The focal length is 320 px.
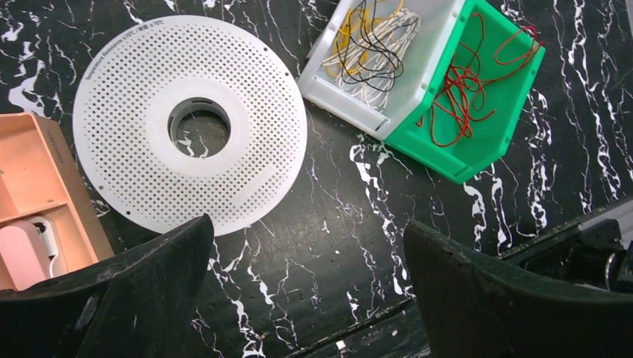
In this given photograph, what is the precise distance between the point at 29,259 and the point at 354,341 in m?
0.351

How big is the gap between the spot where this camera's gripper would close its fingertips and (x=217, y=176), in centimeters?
16.6

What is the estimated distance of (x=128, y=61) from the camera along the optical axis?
0.271m

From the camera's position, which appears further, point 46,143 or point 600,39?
point 600,39

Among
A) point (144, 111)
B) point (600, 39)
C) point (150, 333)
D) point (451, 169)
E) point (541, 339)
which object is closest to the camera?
point (541, 339)

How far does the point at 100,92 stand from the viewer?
266 millimetres

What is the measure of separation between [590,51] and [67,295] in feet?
2.271

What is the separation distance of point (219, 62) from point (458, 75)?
302 millimetres

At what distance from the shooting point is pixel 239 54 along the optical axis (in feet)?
0.968

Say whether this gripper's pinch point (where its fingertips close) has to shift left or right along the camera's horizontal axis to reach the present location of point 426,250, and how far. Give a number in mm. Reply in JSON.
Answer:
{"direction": "right", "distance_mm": 45}

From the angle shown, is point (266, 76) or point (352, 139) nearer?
point (266, 76)

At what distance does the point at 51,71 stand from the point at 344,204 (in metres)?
0.337

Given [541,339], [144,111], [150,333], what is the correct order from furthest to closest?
[144,111]
[150,333]
[541,339]

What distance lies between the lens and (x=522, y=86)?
37.0 cm

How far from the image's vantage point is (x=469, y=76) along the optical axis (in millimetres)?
422

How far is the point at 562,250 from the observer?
19.13 inches

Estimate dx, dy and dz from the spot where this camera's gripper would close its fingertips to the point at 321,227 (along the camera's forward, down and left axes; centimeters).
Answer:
(24.1, 3.6, -1.5)

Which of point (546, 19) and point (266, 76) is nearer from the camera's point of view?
point (266, 76)

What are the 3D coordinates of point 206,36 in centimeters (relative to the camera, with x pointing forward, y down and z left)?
(28.8, -13.0, 9.4)

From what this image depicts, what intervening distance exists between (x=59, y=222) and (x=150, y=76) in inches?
6.28

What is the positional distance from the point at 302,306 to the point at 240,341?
0.080 m

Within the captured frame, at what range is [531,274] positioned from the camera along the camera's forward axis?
8.2 centimetres

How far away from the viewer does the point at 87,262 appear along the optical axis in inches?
11.74

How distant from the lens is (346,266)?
400 mm

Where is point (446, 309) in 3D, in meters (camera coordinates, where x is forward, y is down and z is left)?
(0.100, 0.040, -0.043)

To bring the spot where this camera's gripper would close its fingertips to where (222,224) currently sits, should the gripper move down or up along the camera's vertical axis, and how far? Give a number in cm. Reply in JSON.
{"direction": "down", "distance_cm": 2.1}

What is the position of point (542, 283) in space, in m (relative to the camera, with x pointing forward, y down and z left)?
(0.074, 0.023, -0.053)
